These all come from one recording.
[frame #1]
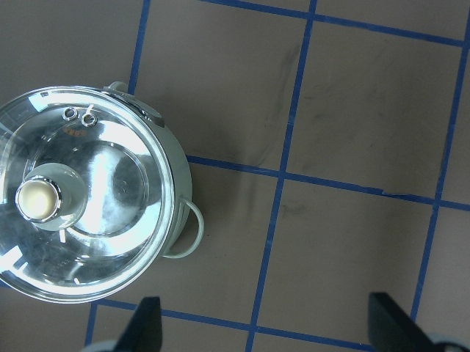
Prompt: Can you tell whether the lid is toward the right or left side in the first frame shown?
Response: left

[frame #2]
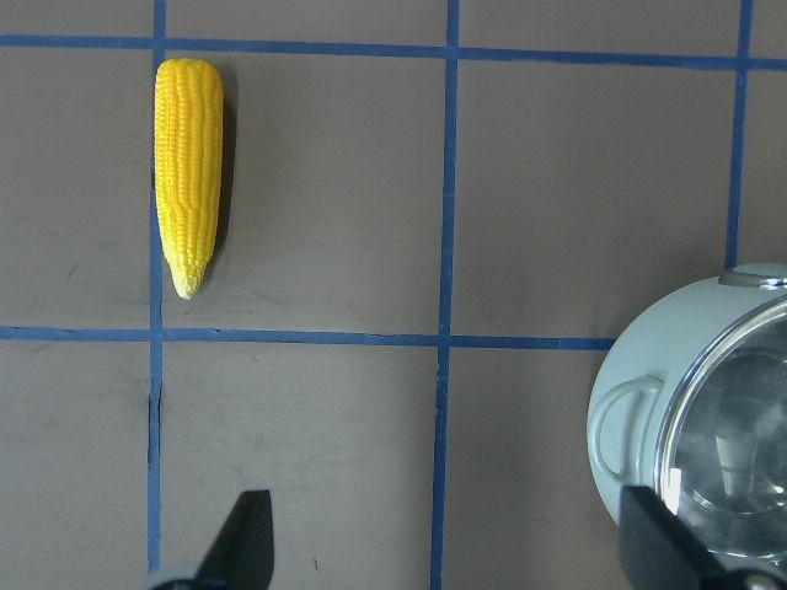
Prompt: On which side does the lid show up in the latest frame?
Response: right

